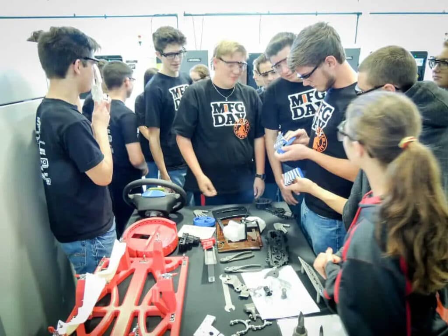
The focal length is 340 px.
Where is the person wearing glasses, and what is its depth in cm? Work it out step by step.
Position in the image: (75, 150)
Opposite edges: (61, 26), (88, 271)
Size in pixels = √((88 - 61)² + (271 - 26)²) = 246 px
True size ≈ 88.6 cm
Distance from the camera = focal length × true size / size in pixels = 340 × 88.6 / 246 = 122.5 cm
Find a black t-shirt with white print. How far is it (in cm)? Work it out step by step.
Position in the image: (69, 173)
Opposite edges: (54, 99), (85, 238)
Size in pixels = √((85 - 54)² + (238 - 99)²) = 142 px
True size ≈ 50.7 cm
Distance from the camera = focal length × true size / size in pixels = 340 × 50.7 / 142 = 121.4 cm
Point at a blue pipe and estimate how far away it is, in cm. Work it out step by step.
Position in the image: (271, 14)
Opposite edges: (183, 14), (361, 13)
Size in pixels = √((361 - 183)² + (14 - 13)²) = 178 px
True size ≈ 184.6 cm
Distance from the camera = focal length × true size / size in pixels = 340 × 184.6 / 178 = 352.6 cm
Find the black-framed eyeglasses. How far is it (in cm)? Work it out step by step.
Position in the image: (370, 90)
Opposite edges: (355, 91), (405, 90)
Size in pixels = √((405 - 355)² + (91 - 90)²) = 50 px
True size ≈ 17.7 cm
Distance from the camera = focal length × true size / size in pixels = 340 × 17.7 / 50 = 120.4 cm
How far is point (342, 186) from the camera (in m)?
1.31
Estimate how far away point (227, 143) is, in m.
1.67
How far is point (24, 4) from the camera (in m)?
3.36
